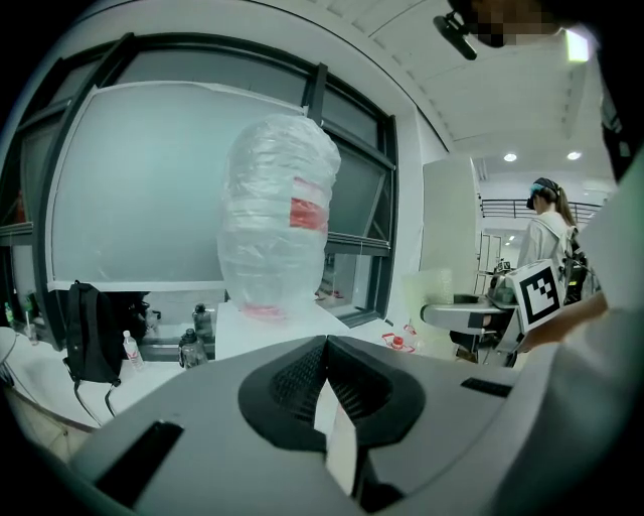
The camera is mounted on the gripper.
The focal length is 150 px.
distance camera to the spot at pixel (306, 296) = 30.2 centimetres
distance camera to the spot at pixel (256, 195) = 24.2 centimetres
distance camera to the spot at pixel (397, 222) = 131.8 centimetres
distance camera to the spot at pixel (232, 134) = 64.9 centimetres
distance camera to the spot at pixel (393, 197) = 132.1 centimetres
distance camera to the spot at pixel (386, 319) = 134.8 centimetres
